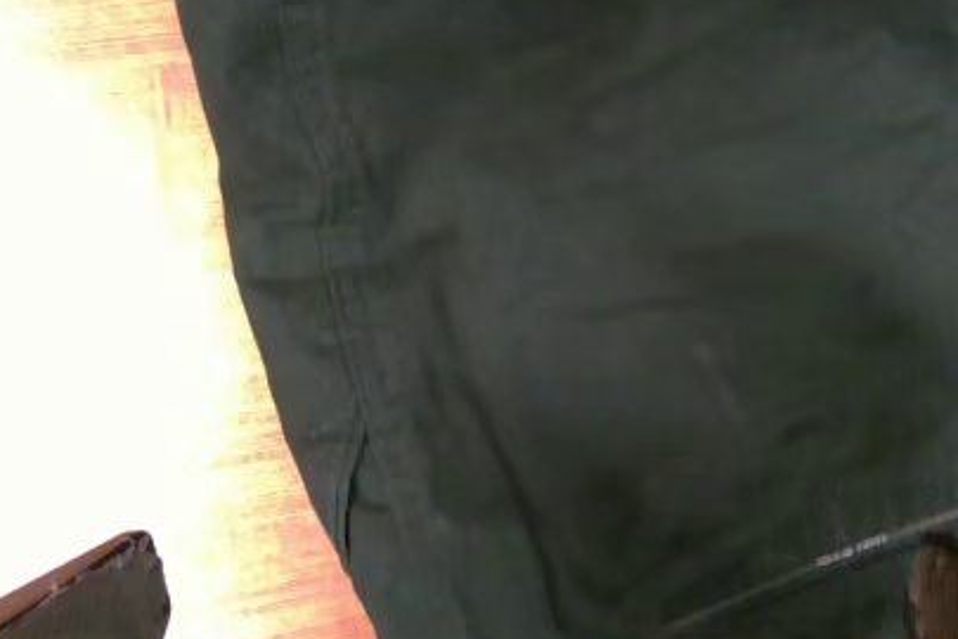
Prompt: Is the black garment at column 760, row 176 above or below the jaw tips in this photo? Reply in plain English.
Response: In the photo, the black garment at column 760, row 176 is above the jaw tips.

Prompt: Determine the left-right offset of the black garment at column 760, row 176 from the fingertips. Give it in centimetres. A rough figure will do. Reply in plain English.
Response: 7cm right, roughly.

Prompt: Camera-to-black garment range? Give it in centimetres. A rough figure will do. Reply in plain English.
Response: That's 25cm.

